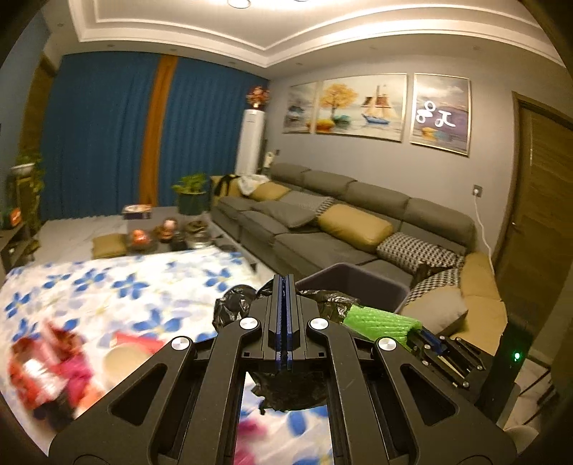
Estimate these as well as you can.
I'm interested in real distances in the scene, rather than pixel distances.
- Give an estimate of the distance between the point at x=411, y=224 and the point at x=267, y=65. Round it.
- 3.0 metres
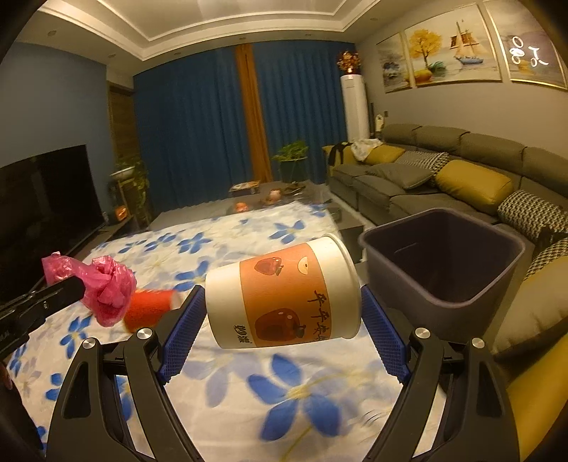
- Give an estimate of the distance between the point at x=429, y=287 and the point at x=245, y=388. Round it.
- 0.4 metres
